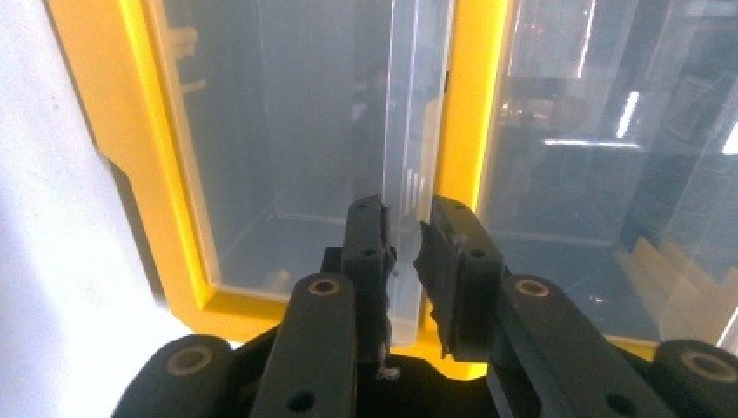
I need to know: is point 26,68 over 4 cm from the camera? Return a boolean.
True
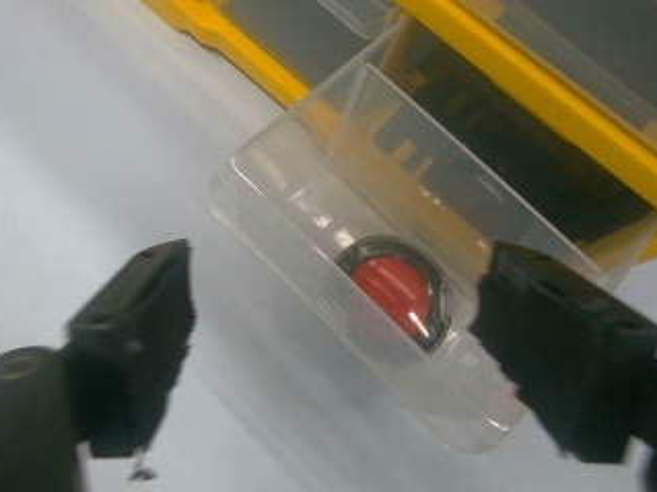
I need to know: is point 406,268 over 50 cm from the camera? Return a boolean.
False
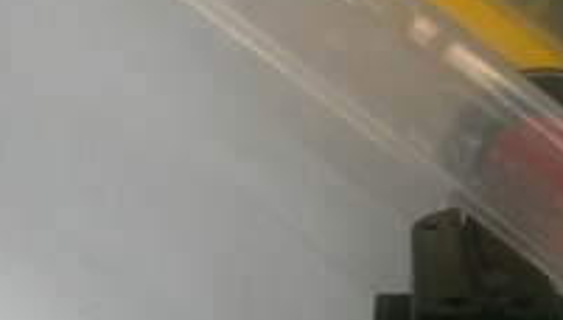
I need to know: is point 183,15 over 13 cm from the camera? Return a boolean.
True
